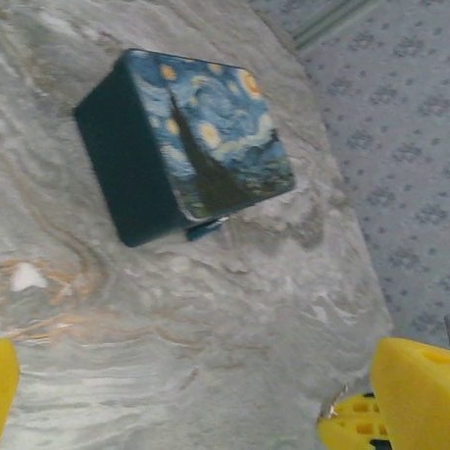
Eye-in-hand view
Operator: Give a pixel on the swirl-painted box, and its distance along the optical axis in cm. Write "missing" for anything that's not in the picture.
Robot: (193, 146), 27.5 cm
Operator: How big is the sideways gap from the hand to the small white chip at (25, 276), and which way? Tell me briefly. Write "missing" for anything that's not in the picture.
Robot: Roughly 10.4 cm left for the small white chip at (25, 276).
